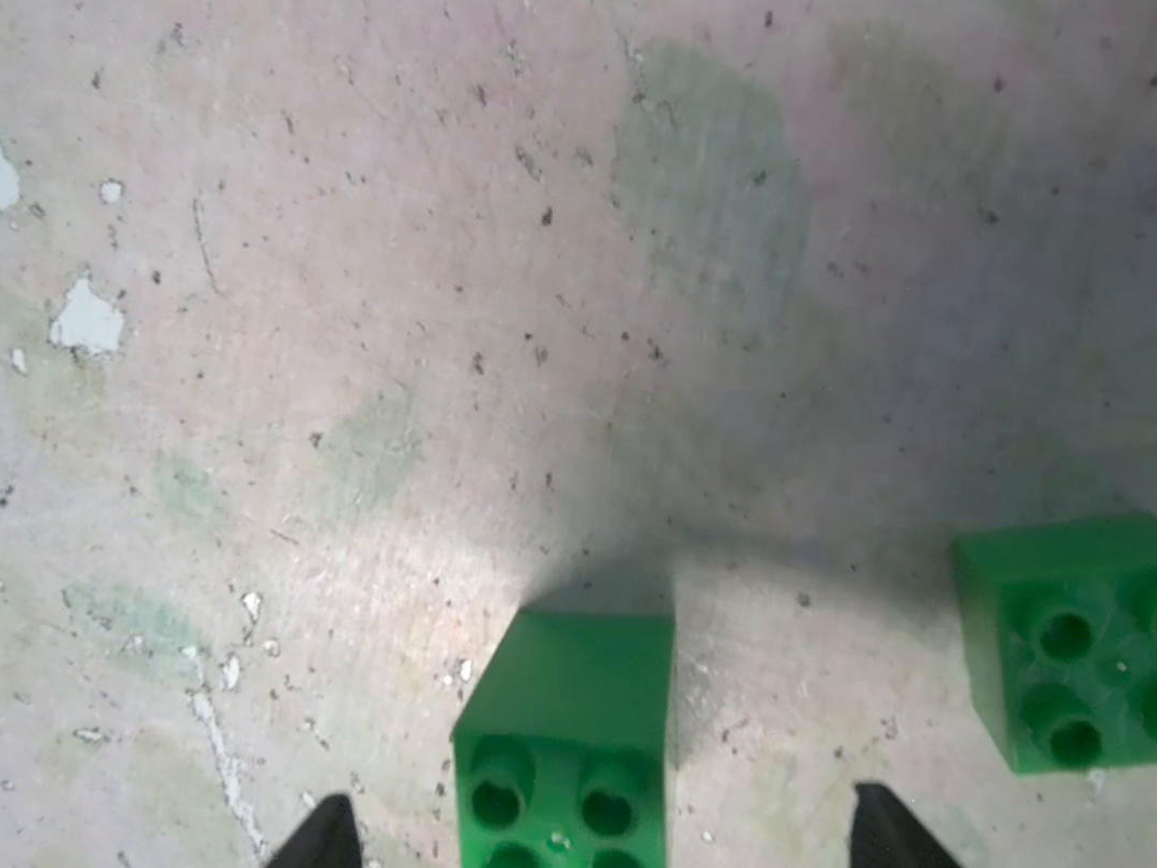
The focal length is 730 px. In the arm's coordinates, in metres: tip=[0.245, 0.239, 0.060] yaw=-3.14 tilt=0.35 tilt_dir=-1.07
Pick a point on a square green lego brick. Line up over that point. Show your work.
Square green lego brick: pixel (570, 811)
Spot straight below the gripper: (605, 759)
Error right in the picture ≈ -0.006 m
Error up in the picture ≈ -0.009 m
Picture right, in the arm's axes = (cos(yaw), sin(yaw)) = (cos(-3.14), sin(-3.14)) = (-1.000, -0.002)
Picture up, in the arm's axes = (-sin(yaw), cos(yaw)) = (0.002, -1.000)
Move = error right × picture right + error up × picture up = -0.006 × (-1.000, -0.002) + (-0.009) × (0.002, -1.000) = (0.006, 0.009) m
Goal = tip + move = (0.245, 0.239) + (0.006, 0.009) = (0.251, 0.248) m
Length of the move = √(0.006² + 0.009²) = 0.011 m
Already lined up (within 0.02 m)? 0.011 < 0.02, so yes
